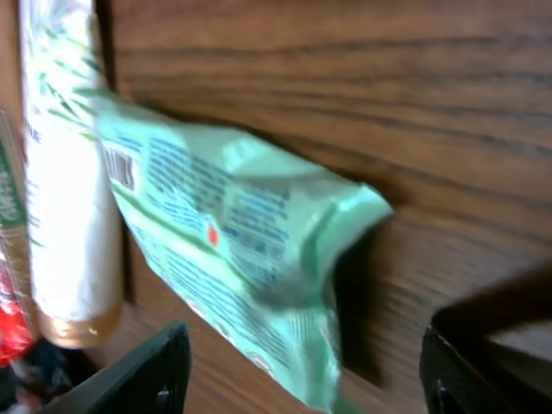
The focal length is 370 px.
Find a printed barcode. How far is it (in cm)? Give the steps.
Pixel: (120, 162)
Edge pixels: (119, 151), (119, 183)
Apparent span = 183 - 151 = 32 px
Actual span ≈ 1.2 cm
Depth = focal length · actual span / apparent span = 370 · 1.2 / 32 = 13.9 cm
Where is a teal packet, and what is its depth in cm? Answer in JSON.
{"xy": [245, 219], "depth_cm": 9.6}
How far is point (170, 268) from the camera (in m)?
0.131
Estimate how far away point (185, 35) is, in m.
0.120
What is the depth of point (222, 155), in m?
0.101
